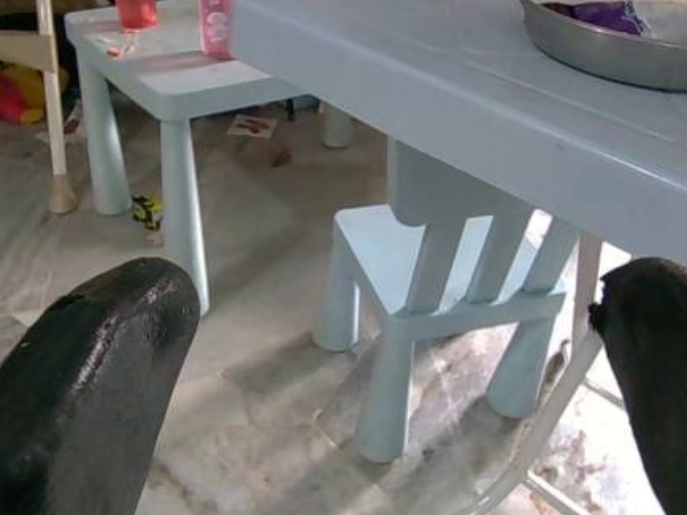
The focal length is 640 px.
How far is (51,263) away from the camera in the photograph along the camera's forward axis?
1.373 meters

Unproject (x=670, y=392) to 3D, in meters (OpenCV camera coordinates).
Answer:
(0.042, 0.017, 0.082)

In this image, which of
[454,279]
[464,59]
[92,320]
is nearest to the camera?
[92,320]

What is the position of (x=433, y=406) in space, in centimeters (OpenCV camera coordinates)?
(15.5, 25.5, 111.3)

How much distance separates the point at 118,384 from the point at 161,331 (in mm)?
16

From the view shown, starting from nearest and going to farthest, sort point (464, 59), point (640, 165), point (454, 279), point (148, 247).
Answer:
point (640, 165) < point (464, 59) < point (454, 279) < point (148, 247)

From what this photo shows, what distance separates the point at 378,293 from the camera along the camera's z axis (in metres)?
0.894

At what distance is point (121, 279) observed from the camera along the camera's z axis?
85 mm

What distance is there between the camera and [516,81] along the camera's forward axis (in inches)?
13.26

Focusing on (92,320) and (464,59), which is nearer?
(92,320)

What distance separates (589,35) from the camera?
348 mm

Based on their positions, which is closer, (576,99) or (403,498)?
(576,99)

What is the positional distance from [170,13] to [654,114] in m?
1.197

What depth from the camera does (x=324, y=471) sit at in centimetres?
100.4

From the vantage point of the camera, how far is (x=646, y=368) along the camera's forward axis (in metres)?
0.089

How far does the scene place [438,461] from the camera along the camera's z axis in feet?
3.365

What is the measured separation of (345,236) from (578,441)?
52.3cm

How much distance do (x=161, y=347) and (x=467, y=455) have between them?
3.349 ft

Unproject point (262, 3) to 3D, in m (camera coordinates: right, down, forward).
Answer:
(-0.054, -0.169, 0.426)

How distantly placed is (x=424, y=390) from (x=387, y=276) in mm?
312

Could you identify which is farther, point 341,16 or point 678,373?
point 341,16

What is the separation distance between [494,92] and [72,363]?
29.8cm

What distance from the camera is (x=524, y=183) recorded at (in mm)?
324
